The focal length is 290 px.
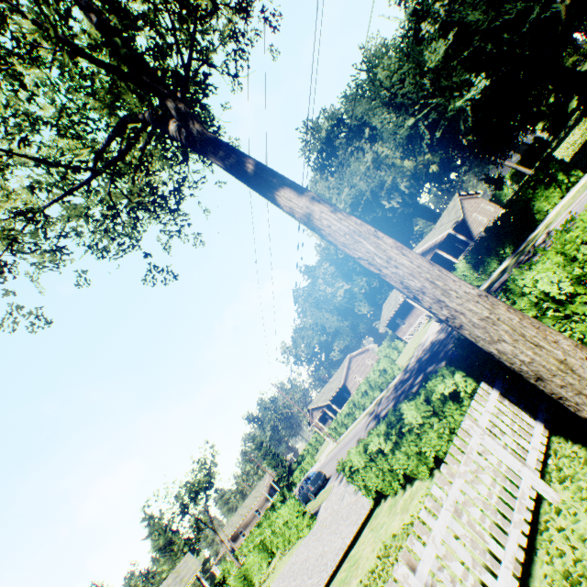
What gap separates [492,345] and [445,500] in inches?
88.3

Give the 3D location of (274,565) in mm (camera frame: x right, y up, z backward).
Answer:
(-1360, -19675, -21234)

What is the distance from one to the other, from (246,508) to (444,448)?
3042 inches

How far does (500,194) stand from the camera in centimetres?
6488

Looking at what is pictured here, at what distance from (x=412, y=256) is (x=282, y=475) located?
209 feet

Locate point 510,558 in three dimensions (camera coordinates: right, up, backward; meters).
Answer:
(2.71, -3.31, -3.67)

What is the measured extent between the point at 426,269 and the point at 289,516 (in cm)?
2031

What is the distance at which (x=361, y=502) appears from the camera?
41.6 feet

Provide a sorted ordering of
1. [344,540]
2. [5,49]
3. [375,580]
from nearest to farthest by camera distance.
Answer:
[5,49]
[375,580]
[344,540]

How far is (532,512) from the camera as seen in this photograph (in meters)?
4.56

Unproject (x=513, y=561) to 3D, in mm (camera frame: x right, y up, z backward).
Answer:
(2732, -3337, -3650)

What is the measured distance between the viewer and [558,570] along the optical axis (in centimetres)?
353

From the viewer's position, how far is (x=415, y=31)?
51.0ft

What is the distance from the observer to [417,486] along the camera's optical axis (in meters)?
8.91

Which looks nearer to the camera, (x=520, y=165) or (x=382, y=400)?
(x=382, y=400)

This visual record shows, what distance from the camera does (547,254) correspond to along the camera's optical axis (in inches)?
202

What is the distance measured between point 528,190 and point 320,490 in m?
27.6

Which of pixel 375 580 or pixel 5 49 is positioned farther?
pixel 375 580

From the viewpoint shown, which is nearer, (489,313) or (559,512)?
(489,313)

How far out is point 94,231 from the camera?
14070 millimetres

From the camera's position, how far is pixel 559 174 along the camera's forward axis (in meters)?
16.3

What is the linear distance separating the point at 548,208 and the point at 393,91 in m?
11.6

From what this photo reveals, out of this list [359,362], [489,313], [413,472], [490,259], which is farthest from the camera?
[359,362]
